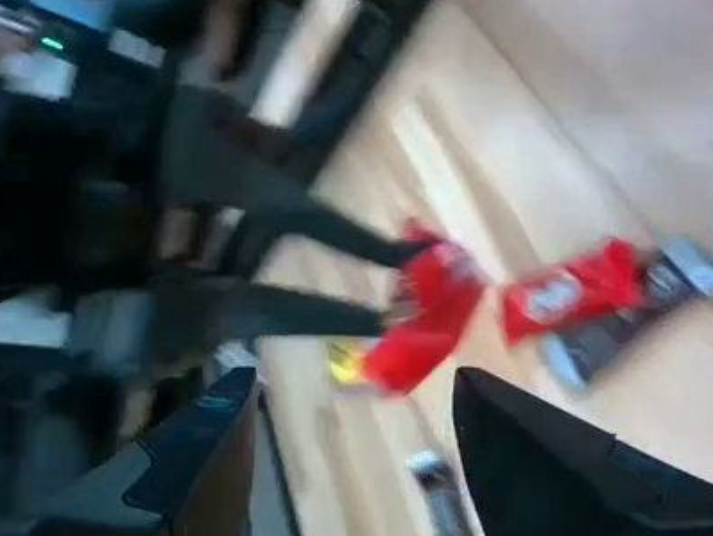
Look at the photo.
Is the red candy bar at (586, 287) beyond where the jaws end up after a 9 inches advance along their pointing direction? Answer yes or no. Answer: no
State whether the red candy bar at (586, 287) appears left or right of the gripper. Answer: right
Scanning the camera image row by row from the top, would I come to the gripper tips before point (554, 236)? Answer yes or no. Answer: no
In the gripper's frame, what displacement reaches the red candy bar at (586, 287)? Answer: 4.9 inches right, 1.6 inches down, 7.1 inches forward
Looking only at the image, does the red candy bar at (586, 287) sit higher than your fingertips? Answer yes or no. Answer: yes
